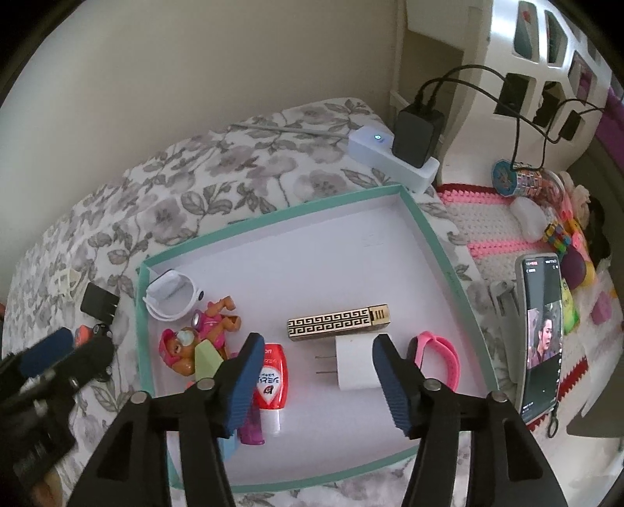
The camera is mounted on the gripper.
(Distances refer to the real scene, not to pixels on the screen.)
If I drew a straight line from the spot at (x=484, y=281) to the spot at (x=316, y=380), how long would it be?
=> 196 millimeters
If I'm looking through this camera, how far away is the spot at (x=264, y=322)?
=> 203 millimeters
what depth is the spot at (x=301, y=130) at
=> 316 millimeters
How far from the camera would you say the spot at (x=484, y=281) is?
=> 209 millimeters
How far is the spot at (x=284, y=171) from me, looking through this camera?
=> 281 millimeters
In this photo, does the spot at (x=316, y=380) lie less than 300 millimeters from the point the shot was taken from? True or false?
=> True
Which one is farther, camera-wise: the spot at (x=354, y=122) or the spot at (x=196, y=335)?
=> The spot at (x=354, y=122)
